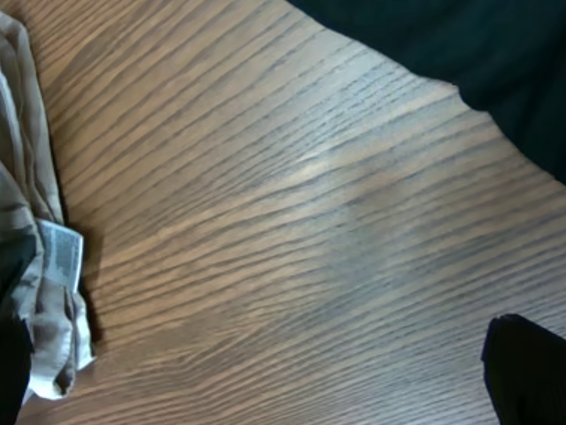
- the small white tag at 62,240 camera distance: 298 millimeters
